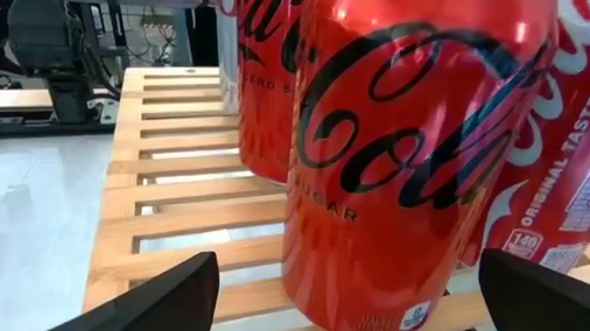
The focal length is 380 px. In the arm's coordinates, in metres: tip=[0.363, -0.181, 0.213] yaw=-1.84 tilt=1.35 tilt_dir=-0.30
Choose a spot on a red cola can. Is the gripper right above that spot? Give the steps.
Red cola can: at (267, 16)
Spot straight below the gripper: (352, 273)
Gap right in the picture ≈ -0.038 m
Gap up in the picture ≈ 0.100 m
Picture right, in the arm's axes = (cos(yaw), sin(yaw)) = (cos(-1.84), sin(-1.84)) = (-0.266, -0.964)
Picture up, in the arm's axes = (-sin(yaw), cos(yaw)) = (0.964, -0.266)
Move = gap right * picture right + gap up * picture up = -0.038 * (-0.266, -0.964) + 0.100 * (0.964, -0.266) = (0.107, 0.010) m
Goal = tip + move = (0.363, -0.181) + (0.107, 0.010) = (0.470, -0.171) m
Length of the move = sqrt(0.107^2 + 0.010^2) = 0.107 m
Lined up (within 0.02 m)? 0.107 >= 0.02, so no
